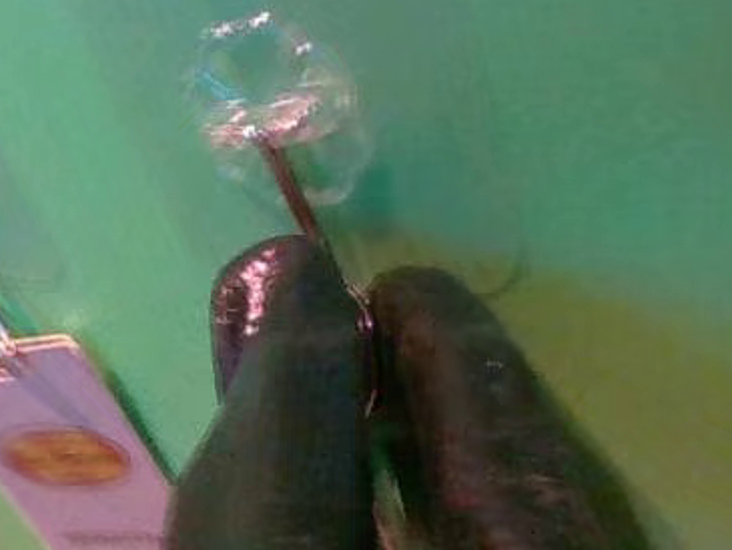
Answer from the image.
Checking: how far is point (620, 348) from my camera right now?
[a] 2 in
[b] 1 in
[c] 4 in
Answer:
[c] 4 in
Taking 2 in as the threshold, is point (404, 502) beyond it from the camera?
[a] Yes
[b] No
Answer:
[a] Yes
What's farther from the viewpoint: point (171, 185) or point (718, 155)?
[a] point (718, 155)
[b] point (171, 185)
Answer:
[b] point (171, 185)
